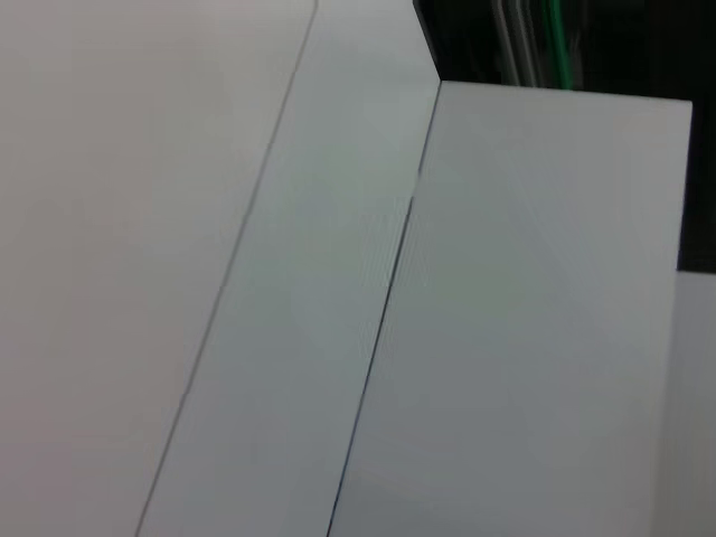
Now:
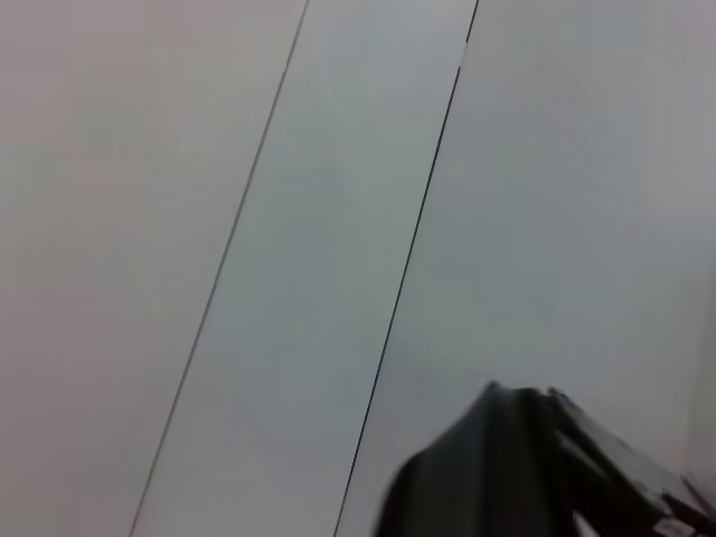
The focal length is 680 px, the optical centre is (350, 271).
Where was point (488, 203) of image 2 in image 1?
[441, 333]
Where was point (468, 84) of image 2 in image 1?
[420, 215]
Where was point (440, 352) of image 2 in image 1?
[395, 489]
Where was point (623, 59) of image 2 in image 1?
[566, 197]
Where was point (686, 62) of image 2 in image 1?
[625, 201]
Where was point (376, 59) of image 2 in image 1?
[332, 203]
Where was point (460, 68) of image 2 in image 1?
[413, 199]
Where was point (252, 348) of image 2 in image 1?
[200, 511]
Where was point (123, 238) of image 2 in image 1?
[69, 423]
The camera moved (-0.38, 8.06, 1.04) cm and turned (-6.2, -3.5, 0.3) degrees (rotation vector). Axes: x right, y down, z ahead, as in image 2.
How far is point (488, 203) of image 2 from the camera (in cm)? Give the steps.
In image 1: (441, 333)
Lens distortion: small
Corrected for the turn = (441, 333) rotated by (6.2, 3.5, -0.3) degrees = (483, 259)
Shift in y = 259 - 203 = 56 px
Pixels from centre = 259 - 271 = -12 px
Depth = (focal length * move down - pixels from centre * move ahead) / shift = (680 * 8.06 - (-12) * 1.04) / 56 = (5480.8 - (-12.48)) / 56 = 5493.28 / 56 = 98.1 cm
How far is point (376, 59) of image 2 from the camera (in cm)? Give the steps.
In image 1: (332, 203)
Lens distortion: small
Corrected for the turn = (332, 203) rotated by (6.2, 3.5, -0.3) degrees = (373, 128)
Shift in y = 128 - 59 = 69 px
Pixels from centre = 128 - 271 = -143 px
Depth = (focal length * move down - pixels from centre * move ahead) / shift = (680 * 8.06 - (-143) * 1.04) / 69 = (5480.8 - (-148.72)) / 69 = 5629.52 / 69 = 81.6 cm
